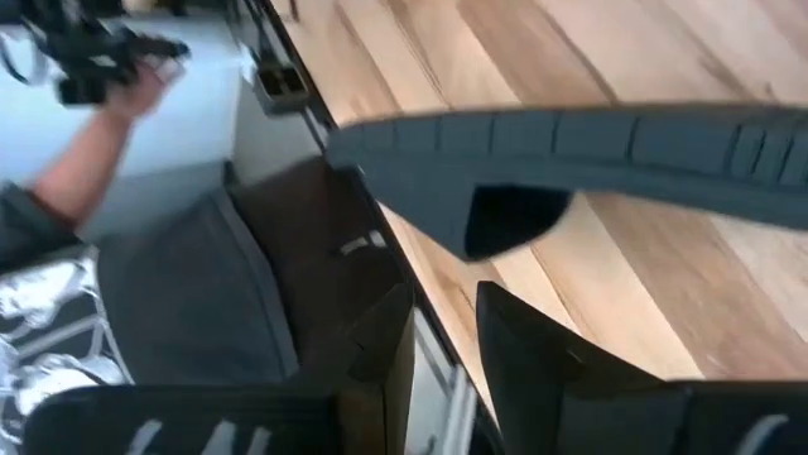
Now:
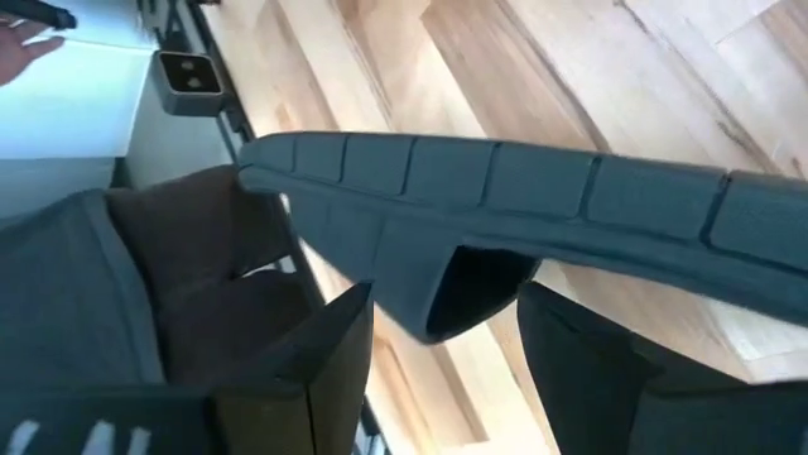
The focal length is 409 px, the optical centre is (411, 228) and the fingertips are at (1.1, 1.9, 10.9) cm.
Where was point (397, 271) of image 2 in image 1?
[438, 206]
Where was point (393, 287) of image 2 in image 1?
[437, 220]
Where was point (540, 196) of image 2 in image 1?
[523, 140]
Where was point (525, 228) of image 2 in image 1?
[519, 165]
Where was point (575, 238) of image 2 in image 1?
[550, 168]
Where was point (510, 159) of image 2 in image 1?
[504, 123]
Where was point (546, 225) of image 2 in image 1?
[531, 162]
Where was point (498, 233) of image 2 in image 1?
[499, 169]
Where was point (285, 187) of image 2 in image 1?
[360, 160]
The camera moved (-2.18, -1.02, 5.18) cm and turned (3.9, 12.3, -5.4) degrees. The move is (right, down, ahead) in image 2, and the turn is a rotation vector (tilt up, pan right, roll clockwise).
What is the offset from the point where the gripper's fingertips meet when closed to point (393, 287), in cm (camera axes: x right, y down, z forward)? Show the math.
In image 1: (437, 220)
Lens distortion: small
Without the rotation = (437, 220) rotated by (-3.9, -12.3, 5.4) degrees = (348, 246)
Parallax in x = 348 - 393 = -45 px
Pixels from centre = 348 - 411 = -63 px
Depth = (focal length · move right - pixels from centre · move ahead) / parallax = (409 · (-2.18) - (-63) · 5.18) / (-45) = (-891.62 - (-326.34)) / (-45) = -565.28 / (-45) = 12.6 cm
Right of the camera = (x - centre x) · depth / focal length = (393 - 411) · 12.6 / 409 = -0.6 cm
Down from the camera = (y - centre y) · depth / focal length = (287 - 228) · 12.6 / 409 = 1.8 cm
From the fingertips = (right, down, depth) - fingertips = (-0.6, 1.8, 12.6) - (1.1, 1.9, 10.9) = (-1.7, -0.1, 1.7) cm
Between the fingers? no
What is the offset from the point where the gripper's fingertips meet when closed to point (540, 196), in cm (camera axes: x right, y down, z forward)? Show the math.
In image 1: (523, 140)
Lens distortion: small
Without the rotation = (523, 140) rotated by (-3.9, -12.3, 5.4) degrees = (438, 178)
Parallax in x = 438 - 540 = -102 px
Pixels from centre = 438 - 411 = 27 px
Depth = (focal length · move right - pixels from centre · move ahead) / parallax = (409 · (-2.18) - 27 · 5.18) / (-102) = (-891.62 - 139.86) / (-102) = -1031.48 / (-102) = 10.1 cm
Right of the camera = (x - centre x) · depth / focal length = (540 - 411) · 10.1 / 409 = 3.2 cm
Down from the camera = (y - centre y) · depth / focal length = (196 - 228) · 10.1 / 409 = -0.8 cm
From the fingertips = (right, down, depth) - fingertips = (3.2, -0.8, 10.1) - (1.1, 1.9, 10.9) = (2.1, -2.7, -0.8) cm
Between the fingers? no
